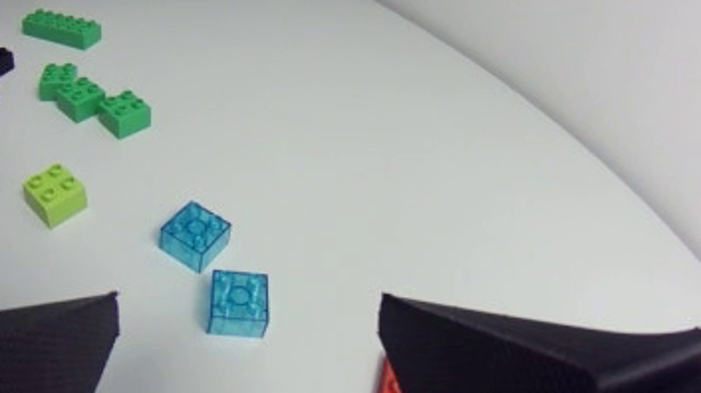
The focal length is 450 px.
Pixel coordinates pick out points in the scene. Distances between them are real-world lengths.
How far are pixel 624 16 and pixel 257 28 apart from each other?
19.53 inches

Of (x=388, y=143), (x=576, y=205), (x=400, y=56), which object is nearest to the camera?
(x=388, y=143)

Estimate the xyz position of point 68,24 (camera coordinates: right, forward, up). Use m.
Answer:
(-0.289, 0.384, 0.185)

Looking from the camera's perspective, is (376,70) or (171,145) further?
(376,70)

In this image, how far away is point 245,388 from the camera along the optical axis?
0.703ft

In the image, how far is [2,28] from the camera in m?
0.39

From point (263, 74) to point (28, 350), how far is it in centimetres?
41.8

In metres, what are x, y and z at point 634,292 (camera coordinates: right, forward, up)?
(0.292, 0.384, -0.094)

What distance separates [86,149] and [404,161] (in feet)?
0.88

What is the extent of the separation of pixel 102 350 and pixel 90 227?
18.9 centimetres

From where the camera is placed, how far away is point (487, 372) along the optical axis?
6.7 centimetres

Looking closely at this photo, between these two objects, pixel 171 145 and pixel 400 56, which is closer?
pixel 171 145

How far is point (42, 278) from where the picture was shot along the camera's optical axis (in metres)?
0.21

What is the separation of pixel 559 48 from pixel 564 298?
1.310ft

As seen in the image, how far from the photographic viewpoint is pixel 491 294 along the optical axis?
321 mm

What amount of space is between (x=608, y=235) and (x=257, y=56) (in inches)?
17.14

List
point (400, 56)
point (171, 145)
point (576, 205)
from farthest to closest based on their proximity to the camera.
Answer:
1. point (400, 56)
2. point (576, 205)
3. point (171, 145)

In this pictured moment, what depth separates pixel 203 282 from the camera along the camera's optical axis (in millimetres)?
251

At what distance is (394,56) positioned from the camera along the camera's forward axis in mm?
582

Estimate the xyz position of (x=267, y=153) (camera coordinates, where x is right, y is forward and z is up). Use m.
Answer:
(-0.066, 0.355, 0.034)

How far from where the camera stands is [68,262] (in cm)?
22.6

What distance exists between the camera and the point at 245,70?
0.44 metres
